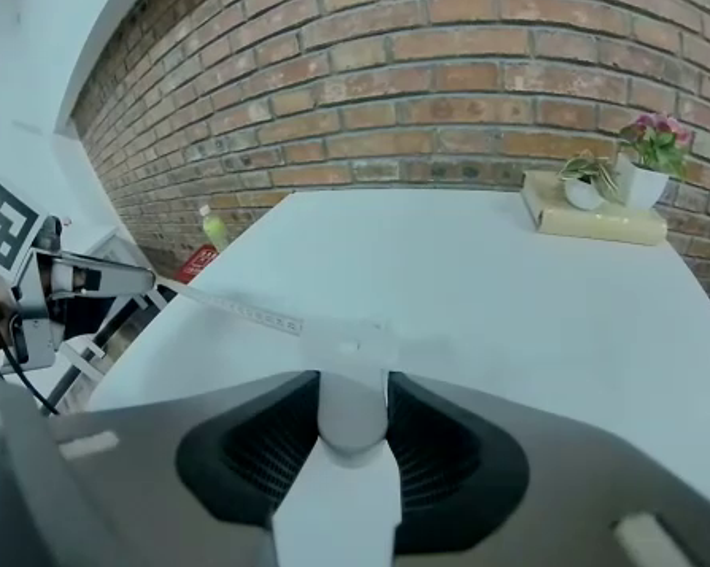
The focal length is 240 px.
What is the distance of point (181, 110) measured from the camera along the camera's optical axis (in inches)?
20.20

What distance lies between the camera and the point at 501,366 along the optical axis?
19.1 centimetres

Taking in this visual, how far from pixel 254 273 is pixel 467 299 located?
0.300 meters

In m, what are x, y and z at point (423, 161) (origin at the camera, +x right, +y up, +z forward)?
(0.135, 0.240, 0.426)

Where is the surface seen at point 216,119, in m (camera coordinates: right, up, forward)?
(-0.375, 0.430, 0.506)

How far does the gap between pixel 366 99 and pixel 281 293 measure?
0.383 m

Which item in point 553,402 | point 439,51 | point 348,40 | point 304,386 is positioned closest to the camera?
point 304,386

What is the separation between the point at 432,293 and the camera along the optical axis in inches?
10.52

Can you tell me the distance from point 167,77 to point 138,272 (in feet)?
2.344

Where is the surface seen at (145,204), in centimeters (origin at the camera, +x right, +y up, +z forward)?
(-105.7, 37.2, 94.2)

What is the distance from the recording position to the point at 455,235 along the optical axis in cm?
33.3

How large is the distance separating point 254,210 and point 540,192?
72.3 centimetres

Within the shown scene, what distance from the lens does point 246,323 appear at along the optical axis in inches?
11.26

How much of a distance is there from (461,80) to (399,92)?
4.40 inches

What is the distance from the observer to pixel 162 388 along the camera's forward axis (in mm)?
232

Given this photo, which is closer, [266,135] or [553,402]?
[553,402]

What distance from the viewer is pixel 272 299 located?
30.9 cm

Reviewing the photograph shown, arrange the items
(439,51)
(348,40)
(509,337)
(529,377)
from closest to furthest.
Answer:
(529,377) → (509,337) → (439,51) → (348,40)

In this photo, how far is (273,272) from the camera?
0.349m

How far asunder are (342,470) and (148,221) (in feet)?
4.893

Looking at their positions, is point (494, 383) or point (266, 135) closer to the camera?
point (494, 383)

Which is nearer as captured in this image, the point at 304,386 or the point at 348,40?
the point at 304,386

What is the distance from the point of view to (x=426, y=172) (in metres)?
0.440
